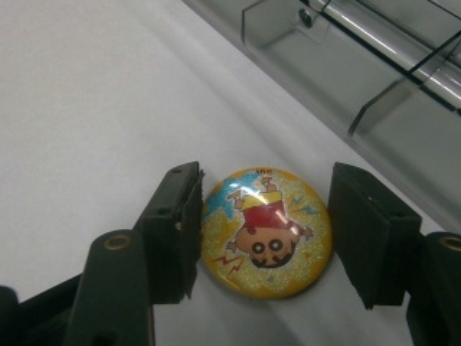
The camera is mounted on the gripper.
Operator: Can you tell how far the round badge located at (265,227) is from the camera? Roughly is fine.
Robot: The depth of the round badge located at (265,227) is 9 cm.
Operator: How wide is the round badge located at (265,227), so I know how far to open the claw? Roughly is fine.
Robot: Edge to edge, the round badge located at (265,227) spans 4 cm.
